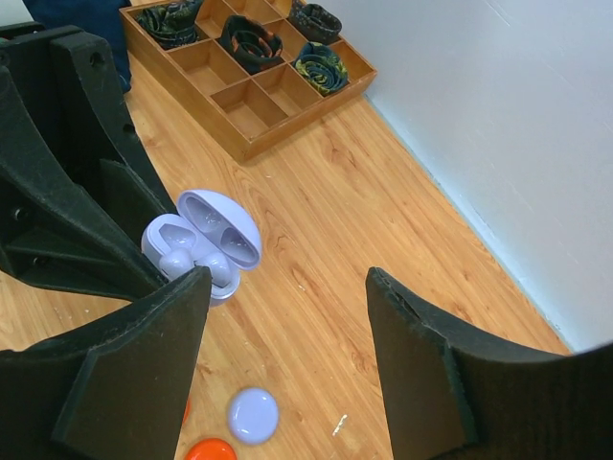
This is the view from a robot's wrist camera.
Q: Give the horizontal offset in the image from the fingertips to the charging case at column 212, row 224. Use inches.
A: 1.4 in left.
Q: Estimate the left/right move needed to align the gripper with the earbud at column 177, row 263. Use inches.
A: 1.9 in left.
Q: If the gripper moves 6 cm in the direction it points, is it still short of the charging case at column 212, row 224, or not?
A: No.
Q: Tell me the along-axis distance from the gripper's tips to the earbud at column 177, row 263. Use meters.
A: 0.010 m.
